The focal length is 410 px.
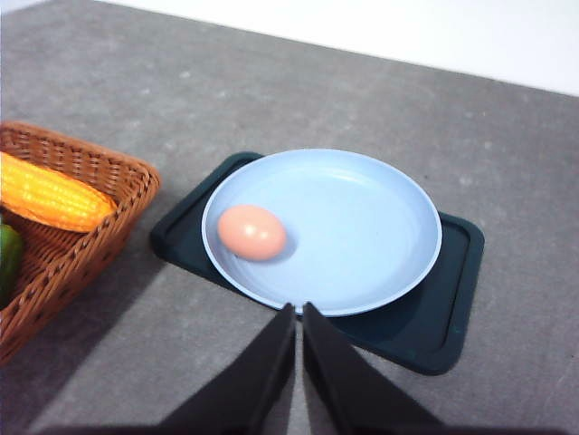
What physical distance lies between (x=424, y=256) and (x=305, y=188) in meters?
0.13

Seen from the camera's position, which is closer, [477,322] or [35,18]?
[477,322]

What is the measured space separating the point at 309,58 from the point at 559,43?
35.9 centimetres

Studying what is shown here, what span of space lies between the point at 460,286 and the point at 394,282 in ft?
0.19

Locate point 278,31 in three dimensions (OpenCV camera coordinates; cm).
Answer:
(-3.4, -32.7, 72.6)

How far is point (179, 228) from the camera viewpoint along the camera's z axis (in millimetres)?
369

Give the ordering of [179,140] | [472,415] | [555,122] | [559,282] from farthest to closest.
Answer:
[555,122] → [179,140] → [559,282] → [472,415]

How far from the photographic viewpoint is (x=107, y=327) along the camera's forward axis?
11.79 inches

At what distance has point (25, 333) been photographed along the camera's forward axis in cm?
26.0

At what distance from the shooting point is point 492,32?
23.57 inches

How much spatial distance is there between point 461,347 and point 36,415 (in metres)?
0.28

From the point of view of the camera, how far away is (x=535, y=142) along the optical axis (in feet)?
1.66

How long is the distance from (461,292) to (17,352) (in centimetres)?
32.8

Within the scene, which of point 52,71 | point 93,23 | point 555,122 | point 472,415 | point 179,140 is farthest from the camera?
point 93,23

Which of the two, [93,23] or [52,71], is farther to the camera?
[93,23]

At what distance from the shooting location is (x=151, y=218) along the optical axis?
382mm

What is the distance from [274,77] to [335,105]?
116 mm

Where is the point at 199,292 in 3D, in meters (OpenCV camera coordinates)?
(-0.078, 0.060, 0.326)

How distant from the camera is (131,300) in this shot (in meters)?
0.32

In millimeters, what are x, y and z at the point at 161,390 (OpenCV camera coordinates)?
(-89, 113, 268)

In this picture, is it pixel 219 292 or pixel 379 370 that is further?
pixel 219 292

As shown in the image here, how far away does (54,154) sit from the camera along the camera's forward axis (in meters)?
0.36

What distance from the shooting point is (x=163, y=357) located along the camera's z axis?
11.21 inches
